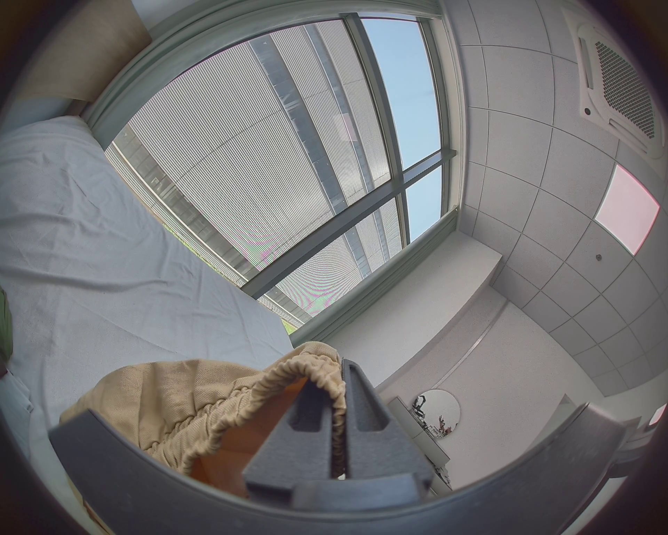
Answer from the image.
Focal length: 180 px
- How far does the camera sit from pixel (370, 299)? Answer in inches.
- 80.6 inches.
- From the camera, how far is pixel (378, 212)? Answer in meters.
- 1.629 meters.
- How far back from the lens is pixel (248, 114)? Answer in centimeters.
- 76.9 centimeters.
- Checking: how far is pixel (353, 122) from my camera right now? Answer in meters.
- 1.100 meters.
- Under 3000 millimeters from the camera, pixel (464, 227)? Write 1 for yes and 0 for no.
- 1
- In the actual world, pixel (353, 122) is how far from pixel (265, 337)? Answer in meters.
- 1.621 meters.
